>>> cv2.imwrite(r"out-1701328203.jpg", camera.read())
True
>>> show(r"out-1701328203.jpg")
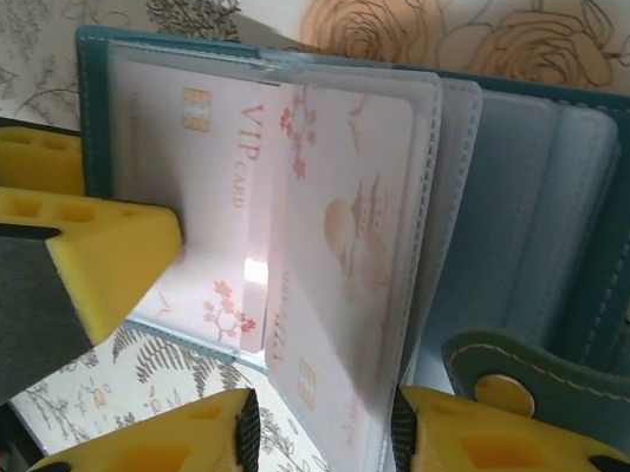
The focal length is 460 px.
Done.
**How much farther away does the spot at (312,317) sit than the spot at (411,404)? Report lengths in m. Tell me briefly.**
Looks like 0.032 meters.

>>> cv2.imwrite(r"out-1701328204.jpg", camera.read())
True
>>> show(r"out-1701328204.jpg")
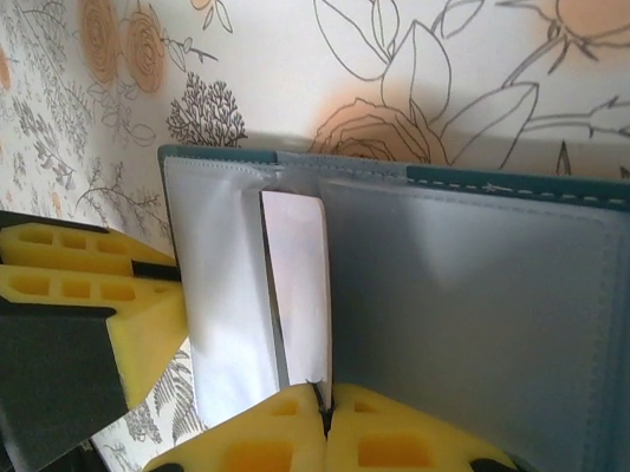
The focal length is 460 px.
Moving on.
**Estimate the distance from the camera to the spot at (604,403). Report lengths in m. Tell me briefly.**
Around 0.070 meters.

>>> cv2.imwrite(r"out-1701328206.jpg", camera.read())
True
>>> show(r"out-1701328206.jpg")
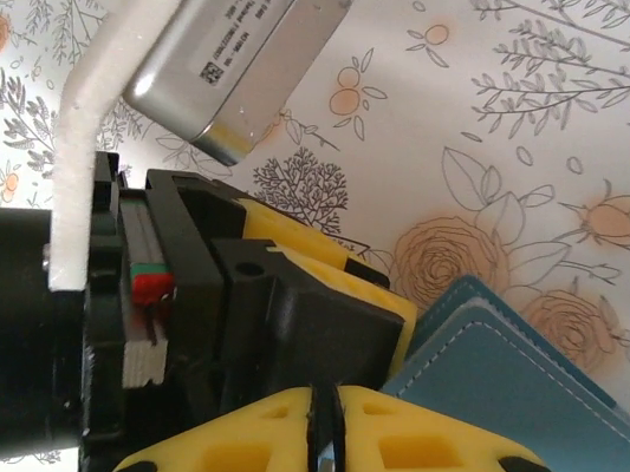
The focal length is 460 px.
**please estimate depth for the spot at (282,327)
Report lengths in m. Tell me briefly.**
That's 0.096 meters.

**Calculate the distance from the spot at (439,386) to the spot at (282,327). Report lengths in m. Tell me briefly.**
Around 0.035 meters.

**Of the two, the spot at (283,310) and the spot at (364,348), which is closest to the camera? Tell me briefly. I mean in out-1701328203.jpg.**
I'd say the spot at (364,348).

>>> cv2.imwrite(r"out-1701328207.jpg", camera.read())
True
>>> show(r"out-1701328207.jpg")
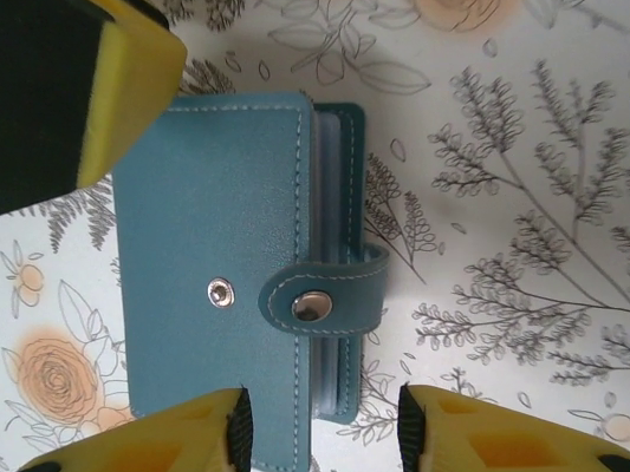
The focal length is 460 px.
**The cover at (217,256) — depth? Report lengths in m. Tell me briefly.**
Roughly 0.125 meters from the viewpoint.

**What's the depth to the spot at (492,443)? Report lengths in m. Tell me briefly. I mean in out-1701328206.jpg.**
Maybe 0.066 meters.

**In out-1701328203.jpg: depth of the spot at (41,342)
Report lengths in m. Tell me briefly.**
Maybe 0.121 meters.

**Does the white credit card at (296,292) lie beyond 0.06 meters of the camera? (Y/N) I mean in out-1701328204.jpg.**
Y.

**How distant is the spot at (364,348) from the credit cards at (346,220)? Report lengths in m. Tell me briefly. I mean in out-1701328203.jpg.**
Estimated: 0.027 meters.

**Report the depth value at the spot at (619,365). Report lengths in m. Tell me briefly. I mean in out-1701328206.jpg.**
Roughly 0.137 meters.

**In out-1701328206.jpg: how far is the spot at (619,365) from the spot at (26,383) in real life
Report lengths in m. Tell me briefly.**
The distance is about 0.155 meters.

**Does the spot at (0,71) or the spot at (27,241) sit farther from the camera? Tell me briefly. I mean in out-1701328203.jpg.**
It's the spot at (0,71).

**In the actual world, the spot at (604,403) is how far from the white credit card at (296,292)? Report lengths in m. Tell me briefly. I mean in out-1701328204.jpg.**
roughly 0.060 meters

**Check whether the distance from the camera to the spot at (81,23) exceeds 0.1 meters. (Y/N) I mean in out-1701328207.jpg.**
N.

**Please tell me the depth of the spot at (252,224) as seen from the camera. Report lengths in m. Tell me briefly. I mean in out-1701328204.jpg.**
I'd say 0.118 meters.

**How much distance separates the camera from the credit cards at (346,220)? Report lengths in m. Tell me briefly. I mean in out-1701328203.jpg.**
That's 0.095 meters.

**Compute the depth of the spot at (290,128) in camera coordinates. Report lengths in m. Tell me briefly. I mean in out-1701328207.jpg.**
0.109 meters from the camera.

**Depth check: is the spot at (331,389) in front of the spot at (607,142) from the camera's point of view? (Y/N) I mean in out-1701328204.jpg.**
N.

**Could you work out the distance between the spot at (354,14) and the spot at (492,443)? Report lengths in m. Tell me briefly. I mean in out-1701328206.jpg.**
0.171 meters or so.

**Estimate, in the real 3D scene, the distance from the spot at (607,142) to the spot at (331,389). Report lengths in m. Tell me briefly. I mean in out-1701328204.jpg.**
roughly 0.061 meters

